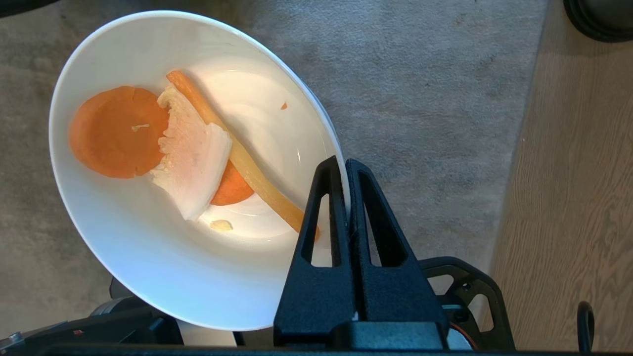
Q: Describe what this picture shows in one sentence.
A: A black gripper is at the rim of a white bowl holding a few orange and pale food-like pieces, above a grey surface with wood-look flooring to the right.
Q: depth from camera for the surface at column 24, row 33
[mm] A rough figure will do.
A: roughly 779 mm
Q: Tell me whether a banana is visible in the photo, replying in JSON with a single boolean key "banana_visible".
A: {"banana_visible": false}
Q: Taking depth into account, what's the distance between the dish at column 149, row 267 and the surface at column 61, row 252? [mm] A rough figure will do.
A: roughly 1026 mm
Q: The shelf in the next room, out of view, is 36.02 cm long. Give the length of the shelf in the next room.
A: 36.02 cm
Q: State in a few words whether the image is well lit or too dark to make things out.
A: Well lit
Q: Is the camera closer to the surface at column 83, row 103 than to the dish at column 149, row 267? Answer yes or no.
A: yes
